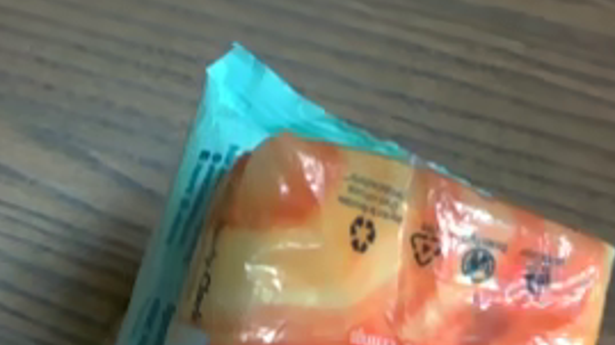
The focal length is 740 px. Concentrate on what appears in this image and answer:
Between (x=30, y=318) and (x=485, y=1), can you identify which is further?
(x=485, y=1)

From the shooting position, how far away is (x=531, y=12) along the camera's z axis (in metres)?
0.279

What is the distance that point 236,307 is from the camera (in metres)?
0.090

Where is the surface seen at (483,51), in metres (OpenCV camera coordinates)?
(0.062, -0.043, 0.269)

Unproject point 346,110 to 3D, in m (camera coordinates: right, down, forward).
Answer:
(0.012, -0.021, 0.248)

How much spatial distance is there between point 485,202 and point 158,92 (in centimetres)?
14.8

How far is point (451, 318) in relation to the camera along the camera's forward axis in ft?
0.325

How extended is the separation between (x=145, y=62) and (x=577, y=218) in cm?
15.8

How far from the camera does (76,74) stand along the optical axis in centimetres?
22.1

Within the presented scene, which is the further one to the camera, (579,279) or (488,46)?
(488,46)

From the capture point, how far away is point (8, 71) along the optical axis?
215mm

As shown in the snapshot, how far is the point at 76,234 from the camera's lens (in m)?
0.212

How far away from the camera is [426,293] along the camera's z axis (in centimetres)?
9.8

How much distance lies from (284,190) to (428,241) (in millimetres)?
20

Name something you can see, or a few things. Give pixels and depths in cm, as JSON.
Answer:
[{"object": "orange-and-teal snack packet", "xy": [435, 279], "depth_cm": 9.9}]

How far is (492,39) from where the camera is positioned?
0.271 meters

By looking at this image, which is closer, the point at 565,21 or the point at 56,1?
the point at 56,1
